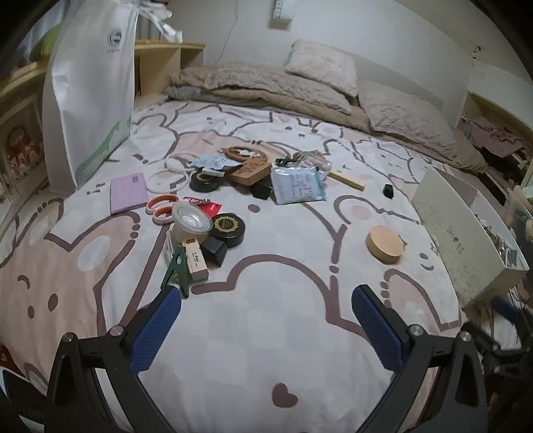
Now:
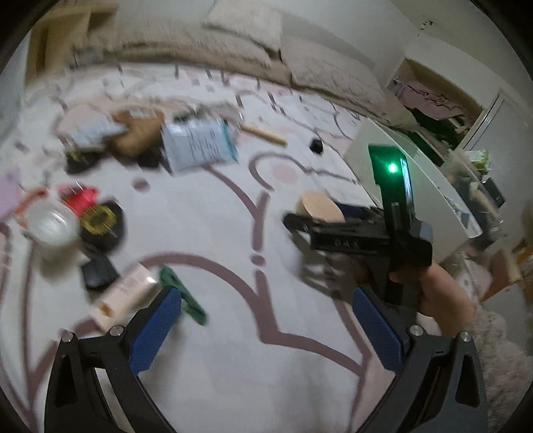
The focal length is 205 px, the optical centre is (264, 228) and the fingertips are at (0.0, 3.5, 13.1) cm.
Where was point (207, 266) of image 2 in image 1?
[298, 267]
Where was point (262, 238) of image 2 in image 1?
[339, 255]
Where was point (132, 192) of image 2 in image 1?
[247, 212]
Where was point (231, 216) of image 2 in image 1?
[318, 238]
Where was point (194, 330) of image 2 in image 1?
[284, 304]
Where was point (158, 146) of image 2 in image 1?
[267, 181]
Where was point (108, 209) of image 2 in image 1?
[231, 218]
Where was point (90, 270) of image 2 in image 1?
[218, 254]
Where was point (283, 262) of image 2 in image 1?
[351, 273]
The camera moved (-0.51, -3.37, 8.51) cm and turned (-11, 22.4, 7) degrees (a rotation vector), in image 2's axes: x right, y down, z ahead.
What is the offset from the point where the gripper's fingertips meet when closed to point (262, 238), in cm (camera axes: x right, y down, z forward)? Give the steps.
Same point in image 1: (339, 255)
Lens distortion: small
With the camera's turn undone = (339, 255) rotated by (11, -22.4, -7) degrees = (256, 211)
Parallax in y = 211 - 238 = -27 px
Pixels from centre = 211 - 228 = -17 px
Depth = (focal length * move down - pixels from centre * move ahead) / parallax = (205 * (-3.37) - (-17) * 8.51) / (-27) = (-690.85 - (-144.67)) / (-27) = -546.18 / (-27) = 20.2 cm
Right of the camera = (x - centre x) * depth / focal length = (262 - 264) * 20.2 / 205 = -0.2 cm
Down from the camera = (y - centre y) * depth / focal length = (238 - 228) * 20.2 / 205 = 1.0 cm
Offset = (right, down, depth) - fingertips = (-0.2, 1.0, 20.2) - (0.0, 3.5, 13.1) = (-0.2, -2.5, 7.1) cm
Would closing now pinch that exact spot? no
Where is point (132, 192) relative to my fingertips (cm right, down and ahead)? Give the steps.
Same point in image 1: (247, 212)
Lens distortion: too large to triangulate
Depth by eye: about 18.9 cm
Right of the camera: about -14.6 cm
Down from the camera: about -4.0 cm
Offset = (right, down, depth) - fingertips = (-14.6, -4.0, 18.9) - (0.0, 3.5, 13.1) = (-14.6, -7.5, 5.8) cm
Would closing now pinch that exact spot? no
